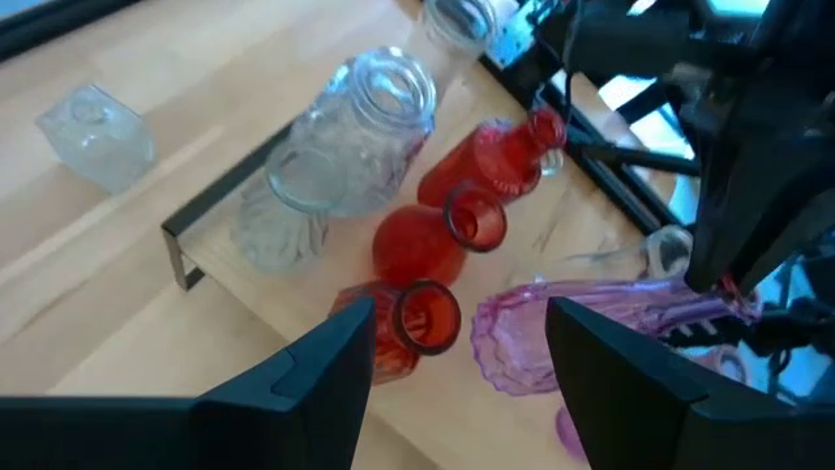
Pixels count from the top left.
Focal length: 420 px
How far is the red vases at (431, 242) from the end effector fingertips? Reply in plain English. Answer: The red vases at (431, 242) sits 157 mm from the gripper's fingertips.
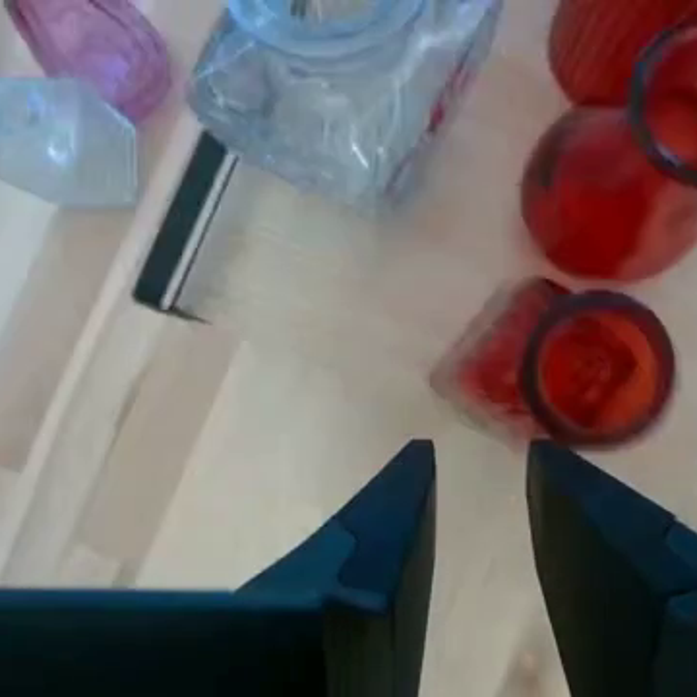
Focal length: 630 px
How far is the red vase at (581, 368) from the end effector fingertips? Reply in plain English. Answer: The red vase at (581, 368) sits 44 mm from the gripper's fingertips.
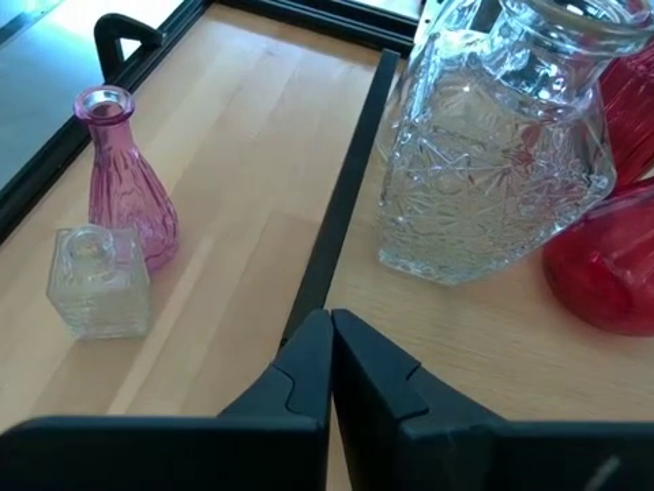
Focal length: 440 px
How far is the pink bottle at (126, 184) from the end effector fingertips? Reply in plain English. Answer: The pink bottle at (126, 184) sits 234 mm from the gripper's fingertips.
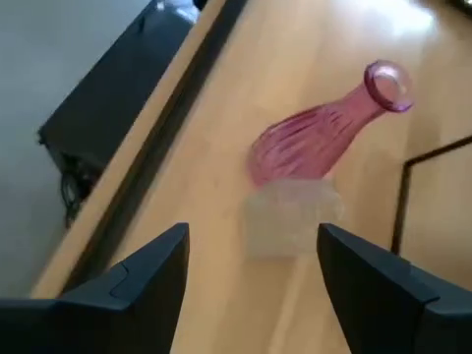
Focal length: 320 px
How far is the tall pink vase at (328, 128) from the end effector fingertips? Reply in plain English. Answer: The tall pink vase at (328, 128) sits 137 mm from the gripper's fingertips.
